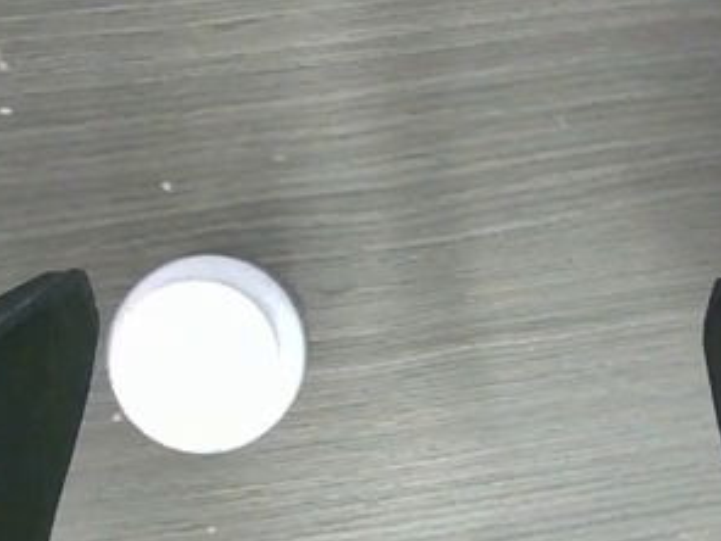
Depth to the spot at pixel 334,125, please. ~33.8 cm
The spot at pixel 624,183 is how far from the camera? ~34.2 cm
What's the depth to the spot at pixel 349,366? ~33.9 cm
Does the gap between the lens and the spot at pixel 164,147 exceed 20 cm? yes
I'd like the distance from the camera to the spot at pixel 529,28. ~34.1 cm
